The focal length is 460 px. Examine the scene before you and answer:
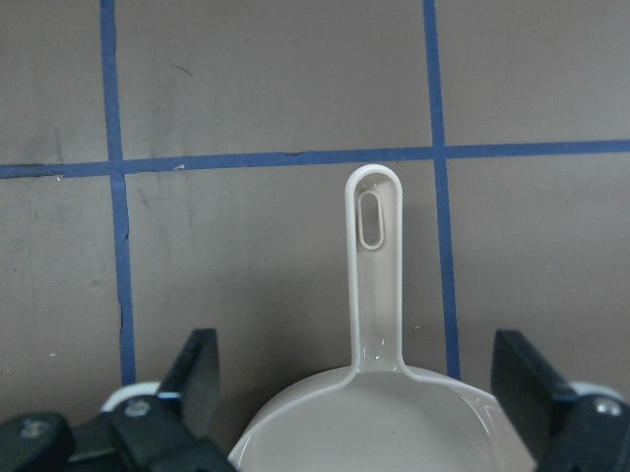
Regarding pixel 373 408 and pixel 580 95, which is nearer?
pixel 373 408

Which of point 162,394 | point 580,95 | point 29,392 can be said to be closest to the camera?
point 162,394

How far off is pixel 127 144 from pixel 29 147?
2.71 inches

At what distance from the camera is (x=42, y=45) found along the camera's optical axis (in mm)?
328

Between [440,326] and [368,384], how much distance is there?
0.068 m

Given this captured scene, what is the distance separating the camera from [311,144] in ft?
1.109

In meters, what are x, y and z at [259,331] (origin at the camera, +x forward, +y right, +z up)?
(0.332, -0.046, -0.071)

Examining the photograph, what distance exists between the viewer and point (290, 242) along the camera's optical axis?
335mm

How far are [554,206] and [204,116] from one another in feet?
0.886

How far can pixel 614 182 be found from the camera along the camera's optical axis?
35.3 cm

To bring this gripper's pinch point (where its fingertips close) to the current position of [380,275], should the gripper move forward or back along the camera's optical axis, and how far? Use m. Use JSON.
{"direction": "forward", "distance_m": 0.177}

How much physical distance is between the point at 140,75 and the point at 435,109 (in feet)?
0.714

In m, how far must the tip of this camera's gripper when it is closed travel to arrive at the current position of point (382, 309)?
0.179

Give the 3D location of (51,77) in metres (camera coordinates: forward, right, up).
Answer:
(0.328, -0.194, 0.112)

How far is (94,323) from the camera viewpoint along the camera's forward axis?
1.065 feet

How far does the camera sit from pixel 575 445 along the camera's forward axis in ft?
0.256

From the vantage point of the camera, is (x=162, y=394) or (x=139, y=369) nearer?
(x=162, y=394)

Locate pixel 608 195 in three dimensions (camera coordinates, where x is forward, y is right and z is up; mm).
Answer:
(352, 219, 30)

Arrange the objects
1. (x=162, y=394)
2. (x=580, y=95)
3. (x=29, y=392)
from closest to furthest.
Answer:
(x=162, y=394) → (x=29, y=392) → (x=580, y=95)

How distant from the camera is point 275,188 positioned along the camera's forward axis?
335 mm

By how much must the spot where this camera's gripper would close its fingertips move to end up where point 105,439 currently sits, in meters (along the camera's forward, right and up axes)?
(-0.064, -0.056, -0.004)

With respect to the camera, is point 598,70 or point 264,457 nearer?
point 264,457

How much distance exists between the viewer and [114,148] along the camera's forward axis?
0.329 meters

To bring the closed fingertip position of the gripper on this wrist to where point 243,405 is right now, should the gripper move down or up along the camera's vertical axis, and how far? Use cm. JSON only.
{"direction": "down", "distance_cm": 8.5}

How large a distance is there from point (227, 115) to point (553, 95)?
0.247 meters

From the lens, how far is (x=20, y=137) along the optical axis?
0.325 meters

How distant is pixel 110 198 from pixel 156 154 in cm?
4.4
